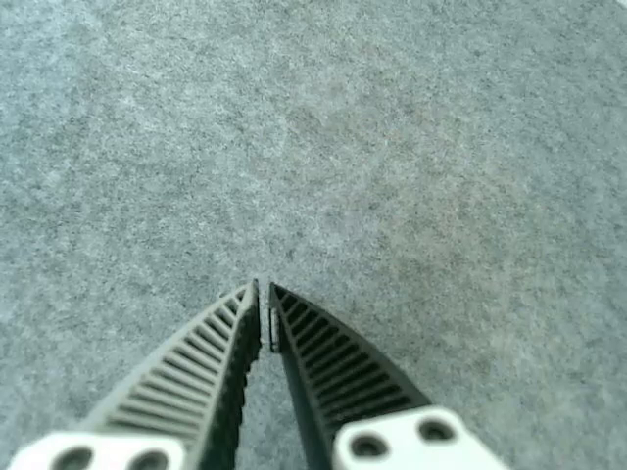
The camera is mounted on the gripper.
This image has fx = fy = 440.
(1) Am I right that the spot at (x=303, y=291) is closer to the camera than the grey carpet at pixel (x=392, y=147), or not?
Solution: Yes.
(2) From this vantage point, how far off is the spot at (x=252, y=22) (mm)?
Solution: 210 millimetres.
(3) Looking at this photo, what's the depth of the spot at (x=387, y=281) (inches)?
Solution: 7.3 inches.
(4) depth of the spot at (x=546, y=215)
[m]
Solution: 0.211 metres.
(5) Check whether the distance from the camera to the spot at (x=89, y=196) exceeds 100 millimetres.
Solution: Yes.
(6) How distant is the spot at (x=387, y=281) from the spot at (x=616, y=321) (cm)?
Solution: 11.2 centimetres.
